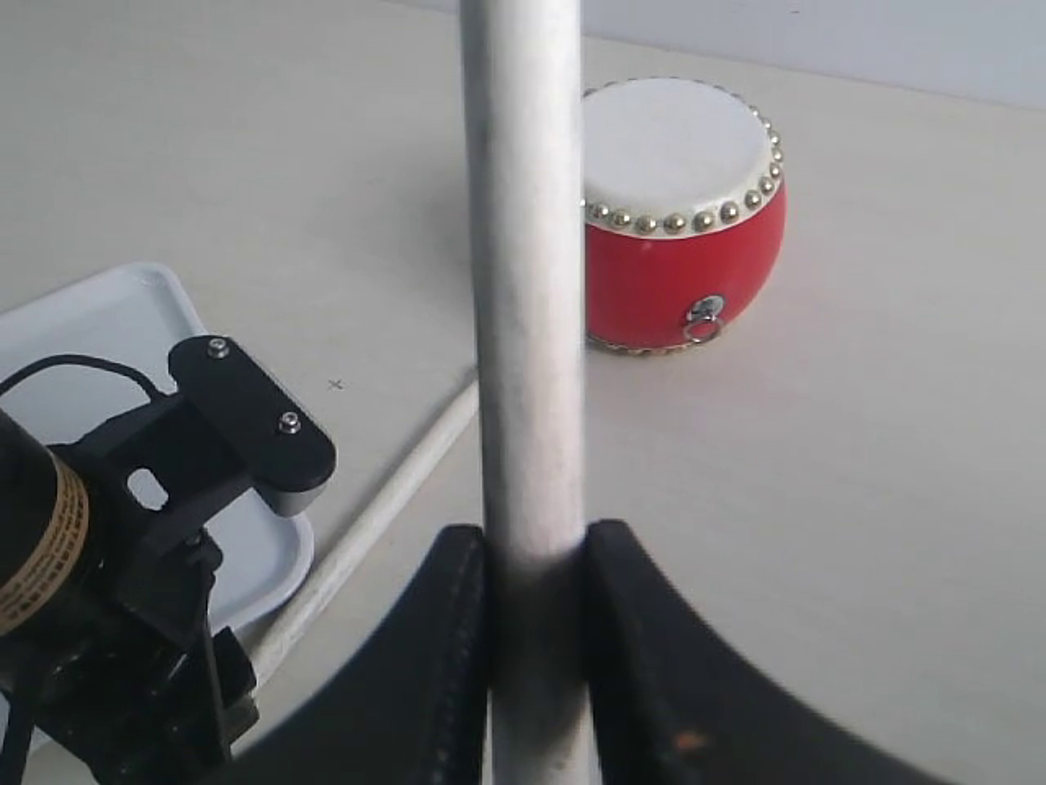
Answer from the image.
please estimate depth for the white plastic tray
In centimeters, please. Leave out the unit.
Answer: 49.1
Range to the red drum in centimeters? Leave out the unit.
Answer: 37.7
